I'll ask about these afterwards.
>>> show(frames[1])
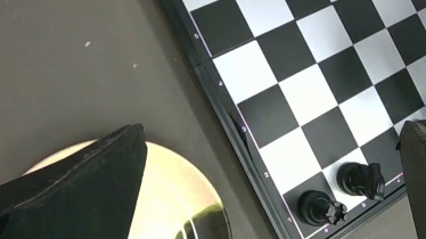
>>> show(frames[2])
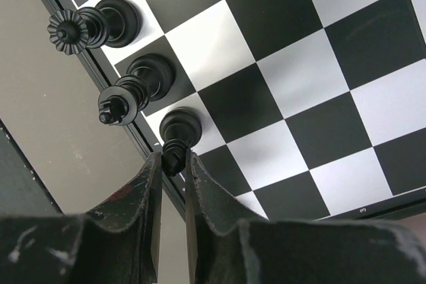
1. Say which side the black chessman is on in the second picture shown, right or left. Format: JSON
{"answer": "left"}
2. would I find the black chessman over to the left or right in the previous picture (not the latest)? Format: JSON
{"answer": "right"}
